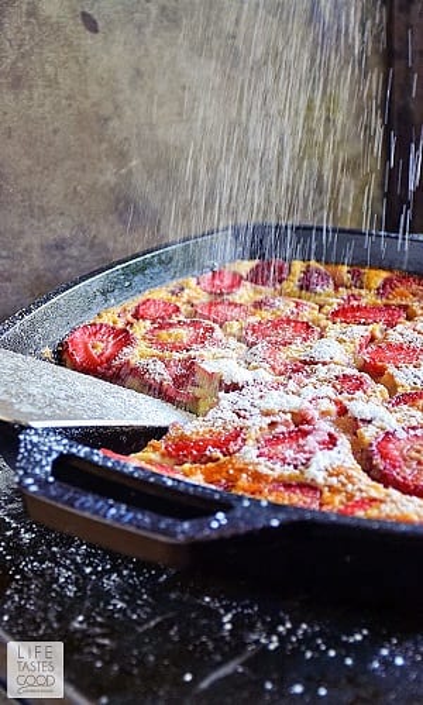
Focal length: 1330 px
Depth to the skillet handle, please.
Its depth is about 455mm.
